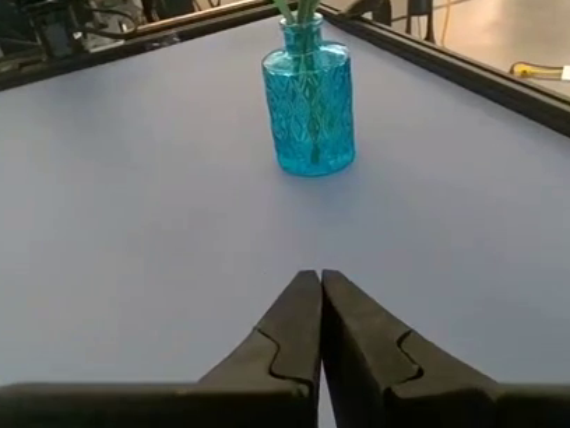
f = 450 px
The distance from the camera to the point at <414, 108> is 16.8in.
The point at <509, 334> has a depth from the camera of 8.8in.
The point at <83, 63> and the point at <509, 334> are 25.4in apart.
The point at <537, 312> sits 9.1in from the camera.
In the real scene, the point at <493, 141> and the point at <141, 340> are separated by 11.8in, point to point.
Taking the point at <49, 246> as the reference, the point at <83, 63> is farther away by 12.7in.
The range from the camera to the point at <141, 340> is 9.9in.
